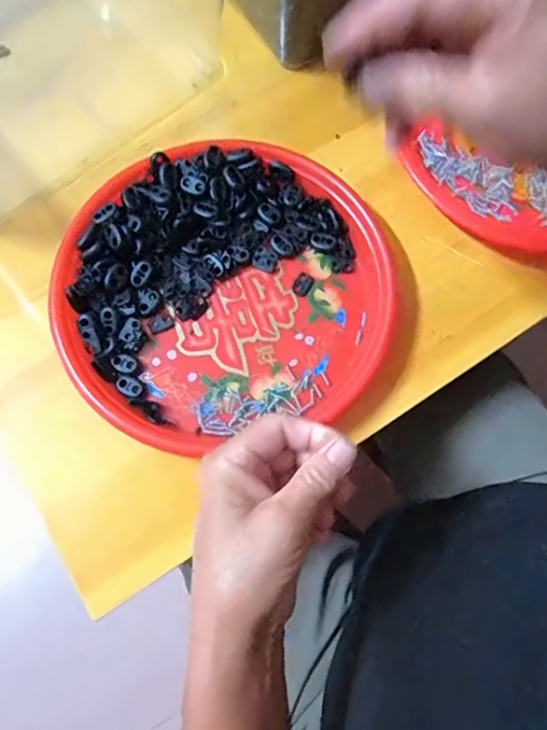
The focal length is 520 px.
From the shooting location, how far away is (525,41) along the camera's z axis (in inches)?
7.57

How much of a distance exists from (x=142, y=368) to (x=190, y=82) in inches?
10.42

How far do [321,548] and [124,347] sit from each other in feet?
0.749

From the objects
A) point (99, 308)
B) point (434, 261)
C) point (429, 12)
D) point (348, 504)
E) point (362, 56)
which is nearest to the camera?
point (429, 12)

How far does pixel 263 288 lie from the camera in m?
0.390

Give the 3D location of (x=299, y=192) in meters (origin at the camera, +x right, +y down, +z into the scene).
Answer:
(0.020, -0.134, 0.402)

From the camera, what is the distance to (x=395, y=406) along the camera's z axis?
0.394 meters

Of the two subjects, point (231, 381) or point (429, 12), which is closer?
point (429, 12)

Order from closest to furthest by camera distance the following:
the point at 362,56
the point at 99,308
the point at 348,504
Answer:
1. the point at 362,56
2. the point at 99,308
3. the point at 348,504

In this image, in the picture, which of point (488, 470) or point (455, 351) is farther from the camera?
point (488, 470)

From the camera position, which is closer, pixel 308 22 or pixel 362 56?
pixel 362 56

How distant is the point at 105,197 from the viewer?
0.386 meters

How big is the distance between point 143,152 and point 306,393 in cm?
25.2

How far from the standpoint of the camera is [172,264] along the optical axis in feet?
1.265

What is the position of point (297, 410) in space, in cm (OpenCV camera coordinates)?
(1.7, 3.2, 36.2)

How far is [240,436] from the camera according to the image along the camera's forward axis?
0.857 feet

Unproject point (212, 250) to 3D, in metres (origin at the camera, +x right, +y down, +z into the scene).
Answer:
(-0.046, -0.086, 0.389)

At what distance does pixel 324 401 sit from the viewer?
1.197ft

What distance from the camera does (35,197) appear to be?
0.422m

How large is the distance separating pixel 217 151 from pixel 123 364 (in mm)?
177

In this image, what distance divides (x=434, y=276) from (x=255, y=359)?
15.6cm

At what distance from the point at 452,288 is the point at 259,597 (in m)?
0.278

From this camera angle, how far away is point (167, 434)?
336 mm
